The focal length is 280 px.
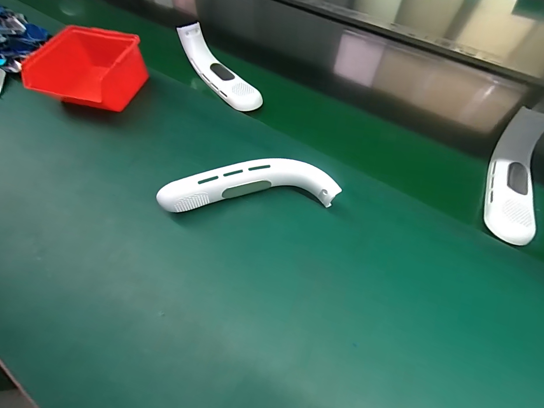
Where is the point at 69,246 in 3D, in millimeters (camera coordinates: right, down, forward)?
(-218, 45, 295)

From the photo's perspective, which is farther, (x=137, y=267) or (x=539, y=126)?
(x=539, y=126)

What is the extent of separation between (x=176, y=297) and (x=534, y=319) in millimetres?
362

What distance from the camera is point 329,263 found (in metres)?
0.303

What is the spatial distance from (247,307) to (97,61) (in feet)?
1.574

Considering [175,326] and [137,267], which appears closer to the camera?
[175,326]

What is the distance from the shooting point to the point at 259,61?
6.963 ft

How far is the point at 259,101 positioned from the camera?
435 millimetres

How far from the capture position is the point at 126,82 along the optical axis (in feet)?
1.302

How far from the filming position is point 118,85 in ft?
1.246

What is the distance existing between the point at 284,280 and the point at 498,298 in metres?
0.224

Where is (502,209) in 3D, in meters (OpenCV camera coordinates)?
(0.280, 0.006, 0.339)

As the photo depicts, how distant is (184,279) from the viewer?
287 mm

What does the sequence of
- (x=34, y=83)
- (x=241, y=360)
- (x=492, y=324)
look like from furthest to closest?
(x=34, y=83) > (x=492, y=324) > (x=241, y=360)

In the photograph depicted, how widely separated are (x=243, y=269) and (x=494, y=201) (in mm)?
325

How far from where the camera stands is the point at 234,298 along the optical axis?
278mm

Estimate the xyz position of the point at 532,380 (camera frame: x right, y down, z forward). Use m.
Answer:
(0.239, 0.162, 0.259)

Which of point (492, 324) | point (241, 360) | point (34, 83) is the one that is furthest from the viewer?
point (34, 83)

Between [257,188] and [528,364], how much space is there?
315 millimetres

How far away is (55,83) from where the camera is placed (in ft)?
1.287

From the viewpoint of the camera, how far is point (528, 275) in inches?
12.05

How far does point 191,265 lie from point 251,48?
2.147 m
